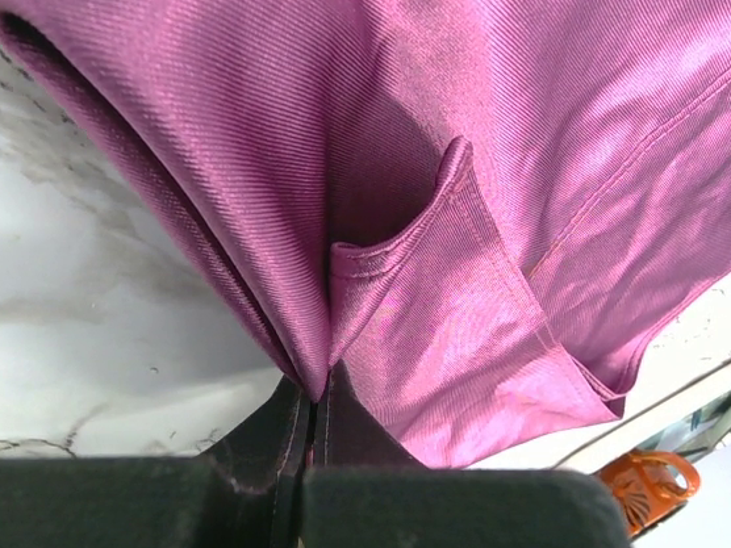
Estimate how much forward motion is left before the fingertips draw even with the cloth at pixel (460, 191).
Looks like 0.024m.
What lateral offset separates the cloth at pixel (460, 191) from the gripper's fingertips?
Looks like 0.036m right.
